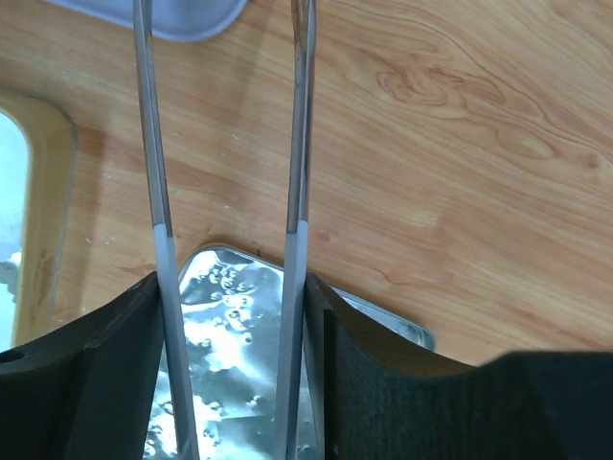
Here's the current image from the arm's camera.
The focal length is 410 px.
- Which way — left or right — should the gripper slide to avoid the lilac tray at (x=187, y=19)?
- right
- If the gripper travels 71 millimetres the way it's pointing, do its fingertips stop short of the point level with the lilac tray at (x=187, y=19)?
- yep
